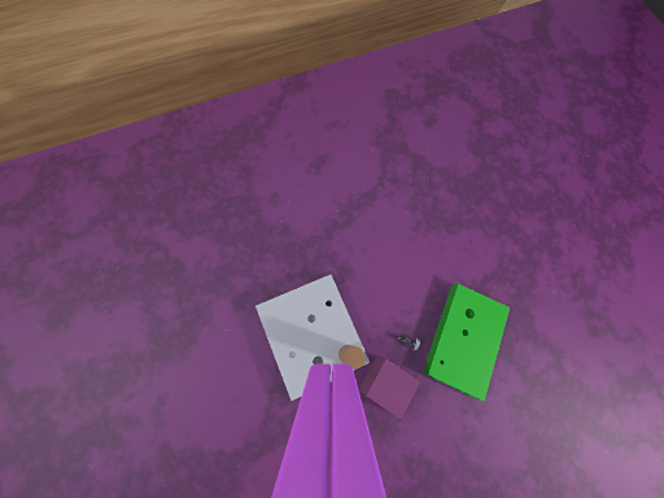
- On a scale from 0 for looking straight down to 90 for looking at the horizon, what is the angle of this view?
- about 16 degrees
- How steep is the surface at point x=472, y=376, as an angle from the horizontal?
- about 0 degrees
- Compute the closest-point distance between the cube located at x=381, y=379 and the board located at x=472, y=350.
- about 1.7 cm
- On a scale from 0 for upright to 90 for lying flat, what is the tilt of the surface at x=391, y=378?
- about 90 degrees
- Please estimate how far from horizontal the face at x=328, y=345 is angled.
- about 0 degrees
